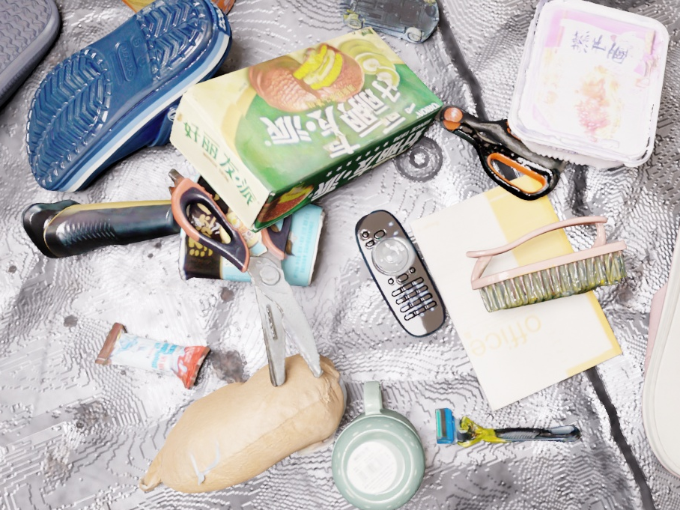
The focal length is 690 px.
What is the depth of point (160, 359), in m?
0.661
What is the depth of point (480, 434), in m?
0.657
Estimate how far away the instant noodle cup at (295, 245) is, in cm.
65.6
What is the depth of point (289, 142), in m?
0.595
